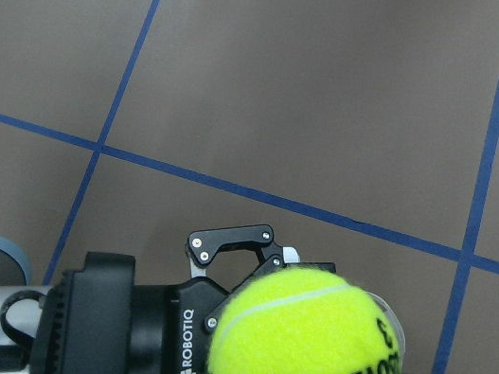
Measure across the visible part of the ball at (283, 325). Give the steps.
True size ≈ 5.2 cm
Edge pixels: (218, 325), (389, 325)
Size in pixels = 389 - 218 = 171 px
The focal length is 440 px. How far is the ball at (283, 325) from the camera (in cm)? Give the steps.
Distance from the camera = focal length * true size / size in pixels = 440 * 5.2 / 171 = 13.4 cm
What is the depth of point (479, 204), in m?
0.375
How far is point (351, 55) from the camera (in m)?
0.444
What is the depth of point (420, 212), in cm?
38.8
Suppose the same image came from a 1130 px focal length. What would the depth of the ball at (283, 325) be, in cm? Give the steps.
Distance from the camera = focal length * true size / size in pixels = 1130 * 5.2 / 171 = 34.4 cm
